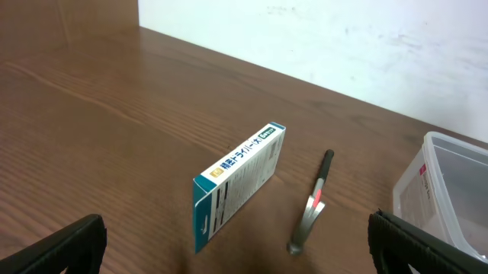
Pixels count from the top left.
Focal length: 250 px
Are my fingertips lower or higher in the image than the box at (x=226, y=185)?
Lower.

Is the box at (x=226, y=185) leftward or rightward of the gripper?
Left.

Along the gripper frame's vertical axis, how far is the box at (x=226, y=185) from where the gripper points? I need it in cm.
6.3 cm down.

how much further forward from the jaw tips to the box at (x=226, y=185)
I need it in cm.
10.9 cm.

